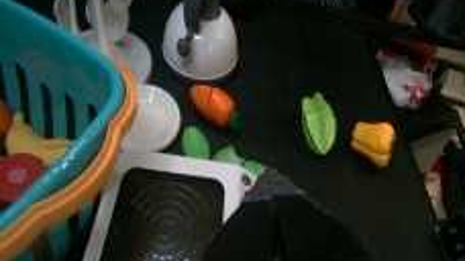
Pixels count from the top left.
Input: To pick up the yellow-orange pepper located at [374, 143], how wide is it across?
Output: It's about 5.4 centimeters across.
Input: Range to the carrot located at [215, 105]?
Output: I'd estimate 42.7 centimeters.
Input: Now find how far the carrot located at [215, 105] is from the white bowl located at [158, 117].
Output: That's roughly 7.6 centimeters.
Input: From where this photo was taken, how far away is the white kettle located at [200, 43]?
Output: Maybe 46.0 centimeters.
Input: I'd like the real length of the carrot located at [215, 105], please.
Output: Approximately 7.7 centimeters.
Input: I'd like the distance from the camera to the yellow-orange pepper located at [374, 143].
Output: Roughly 43.4 centimeters.
